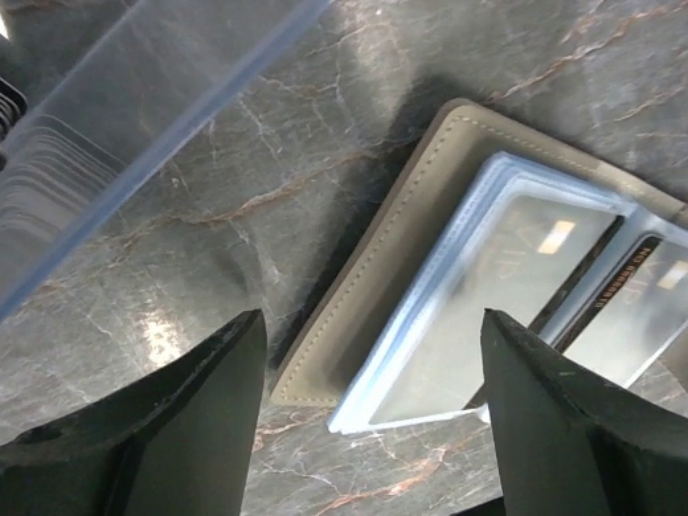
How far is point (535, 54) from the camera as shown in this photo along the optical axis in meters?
0.135

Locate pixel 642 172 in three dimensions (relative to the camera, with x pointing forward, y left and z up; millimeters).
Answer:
(170, -92, 26)

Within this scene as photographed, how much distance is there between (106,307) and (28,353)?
2.3cm

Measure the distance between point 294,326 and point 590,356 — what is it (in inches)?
4.29

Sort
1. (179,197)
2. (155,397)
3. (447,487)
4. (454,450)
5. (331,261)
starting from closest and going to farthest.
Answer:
(155,397) < (179,197) < (331,261) < (454,450) < (447,487)

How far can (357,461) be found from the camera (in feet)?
0.734

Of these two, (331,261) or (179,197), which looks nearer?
(179,197)

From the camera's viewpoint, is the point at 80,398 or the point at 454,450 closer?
the point at 80,398

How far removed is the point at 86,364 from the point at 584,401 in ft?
0.414

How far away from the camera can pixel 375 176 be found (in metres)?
0.144

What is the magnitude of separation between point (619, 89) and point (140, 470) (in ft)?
0.471

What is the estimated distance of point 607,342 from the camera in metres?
0.197

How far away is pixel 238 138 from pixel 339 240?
0.040 m

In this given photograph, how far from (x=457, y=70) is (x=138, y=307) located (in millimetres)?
98

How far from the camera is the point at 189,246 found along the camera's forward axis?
0.142 metres

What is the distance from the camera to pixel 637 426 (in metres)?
0.075

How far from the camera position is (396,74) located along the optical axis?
0.422ft

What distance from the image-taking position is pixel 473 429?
235 millimetres

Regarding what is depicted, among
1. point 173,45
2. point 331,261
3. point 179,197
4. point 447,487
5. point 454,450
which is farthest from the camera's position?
point 447,487

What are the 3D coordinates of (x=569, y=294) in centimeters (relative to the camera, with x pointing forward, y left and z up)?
(17.4, -7.0, -1.1)

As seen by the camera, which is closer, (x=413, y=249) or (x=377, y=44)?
(x=377, y=44)

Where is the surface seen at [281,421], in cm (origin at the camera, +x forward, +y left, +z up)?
(19.5, 2.1, -5.5)

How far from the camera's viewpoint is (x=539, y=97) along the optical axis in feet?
0.468
